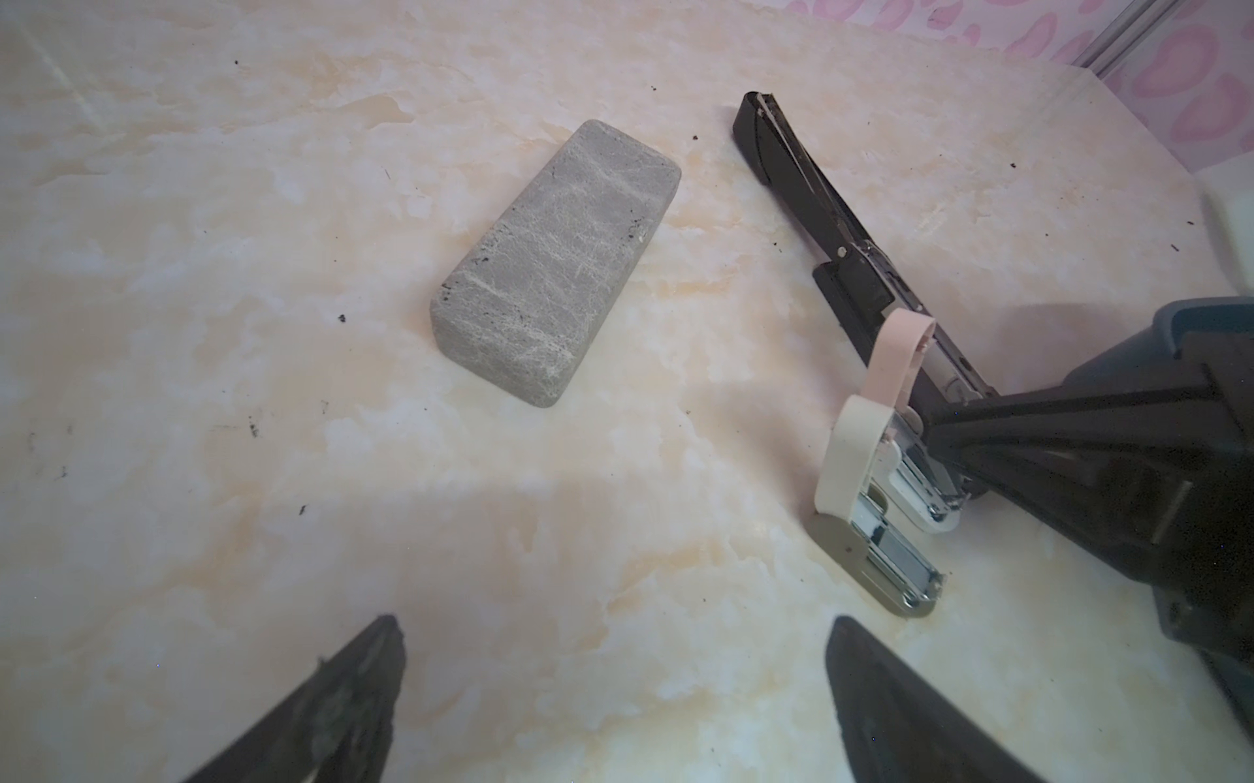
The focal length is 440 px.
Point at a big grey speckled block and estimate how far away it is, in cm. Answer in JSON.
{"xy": [556, 265], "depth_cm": 20.7}
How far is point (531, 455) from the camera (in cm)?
20.1
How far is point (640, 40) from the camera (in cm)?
37.7
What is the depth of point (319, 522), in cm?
17.2
